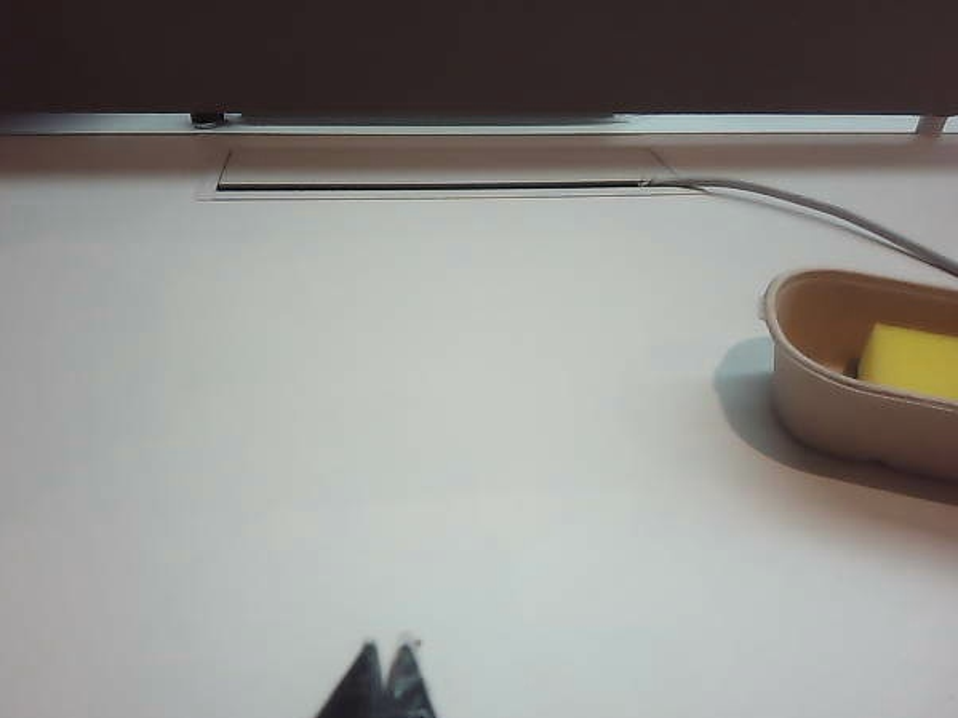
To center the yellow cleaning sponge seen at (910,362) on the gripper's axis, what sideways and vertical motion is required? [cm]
Right: 20.7 cm, then down: 6.9 cm.
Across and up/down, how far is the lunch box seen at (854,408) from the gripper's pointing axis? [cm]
Right: 16.8 cm, then down: 7.2 cm.
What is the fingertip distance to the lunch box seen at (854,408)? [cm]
26.5 cm.
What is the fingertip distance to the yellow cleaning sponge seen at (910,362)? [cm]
31.5 cm.
